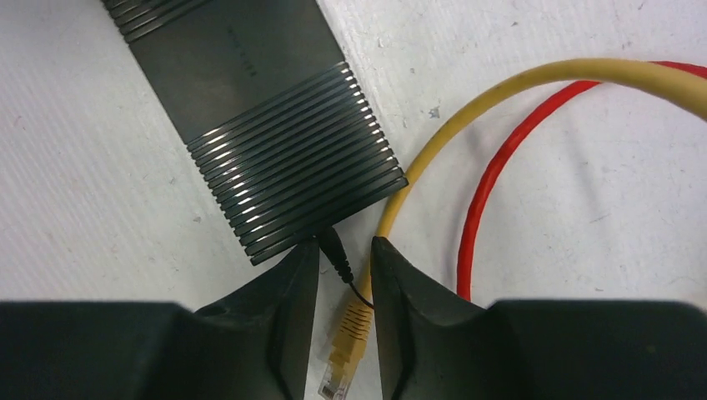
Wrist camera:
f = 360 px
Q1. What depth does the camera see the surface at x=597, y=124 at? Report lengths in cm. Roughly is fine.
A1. 16

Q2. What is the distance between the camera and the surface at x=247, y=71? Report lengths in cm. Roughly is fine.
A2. 13

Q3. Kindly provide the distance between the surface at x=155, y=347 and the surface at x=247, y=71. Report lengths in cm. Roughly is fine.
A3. 12

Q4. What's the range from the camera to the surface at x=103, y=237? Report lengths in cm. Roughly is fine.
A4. 16

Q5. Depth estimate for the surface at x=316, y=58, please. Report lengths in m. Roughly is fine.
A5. 0.13

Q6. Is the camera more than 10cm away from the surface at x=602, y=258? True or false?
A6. True.

